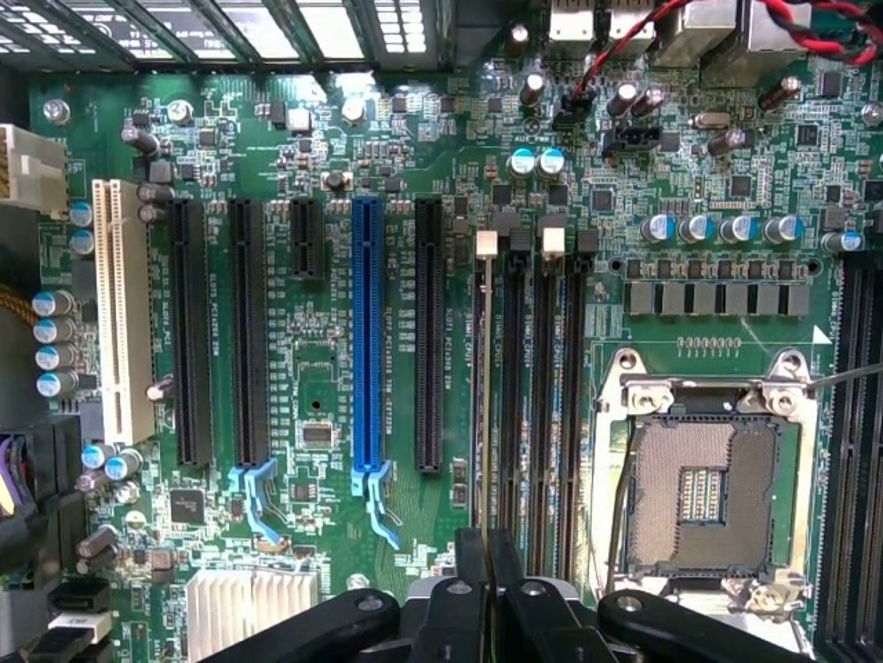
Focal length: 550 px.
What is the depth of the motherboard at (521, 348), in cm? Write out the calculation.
Physical size ≈ 27.2 cm
Edge pixels: (45, 358), (837, 343)
Size in the image = √((837 − 45)² + (358 − 343)²) = 792 px
Distance from the camera = focal length × physical size / size in the image = 550 × 27.2 / 792 = 18.9 cm
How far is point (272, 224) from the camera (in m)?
0.186
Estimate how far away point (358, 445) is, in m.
0.185
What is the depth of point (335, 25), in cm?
15.3
